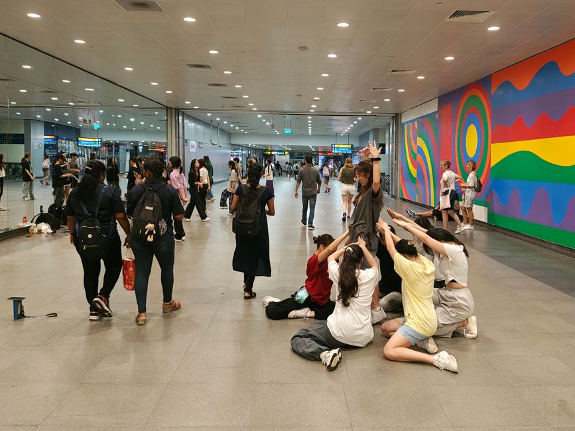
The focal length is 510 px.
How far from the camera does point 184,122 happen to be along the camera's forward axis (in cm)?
2534

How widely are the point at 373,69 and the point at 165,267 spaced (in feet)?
30.3

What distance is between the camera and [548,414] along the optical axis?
10.6 feet

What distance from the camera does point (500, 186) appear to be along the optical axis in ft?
41.3

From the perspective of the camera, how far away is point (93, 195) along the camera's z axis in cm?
511

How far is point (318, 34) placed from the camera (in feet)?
31.5

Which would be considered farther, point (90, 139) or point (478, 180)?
point (90, 139)

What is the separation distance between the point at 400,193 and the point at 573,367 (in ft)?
65.0

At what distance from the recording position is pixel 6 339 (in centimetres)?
478

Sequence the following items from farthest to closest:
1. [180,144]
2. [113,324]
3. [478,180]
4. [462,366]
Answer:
[180,144] > [478,180] > [113,324] > [462,366]

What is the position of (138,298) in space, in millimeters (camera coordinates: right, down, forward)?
(-1478, 827, 5186)

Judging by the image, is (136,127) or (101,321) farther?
(136,127)

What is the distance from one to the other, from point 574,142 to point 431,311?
22.4 feet

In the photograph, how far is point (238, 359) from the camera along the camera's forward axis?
422 cm

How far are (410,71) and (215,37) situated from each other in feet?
17.9

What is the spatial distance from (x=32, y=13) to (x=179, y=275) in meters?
5.27

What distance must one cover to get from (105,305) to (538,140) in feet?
30.3

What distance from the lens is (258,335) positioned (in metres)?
4.83

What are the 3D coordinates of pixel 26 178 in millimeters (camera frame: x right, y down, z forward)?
(-6061, -858, 12296)

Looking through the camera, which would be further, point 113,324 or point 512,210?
point 512,210

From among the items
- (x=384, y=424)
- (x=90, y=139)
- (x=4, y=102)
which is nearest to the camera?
(x=384, y=424)

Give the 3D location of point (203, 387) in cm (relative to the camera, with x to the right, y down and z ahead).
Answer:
(-59, 122, 368)

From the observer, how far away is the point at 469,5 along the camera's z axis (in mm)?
7561
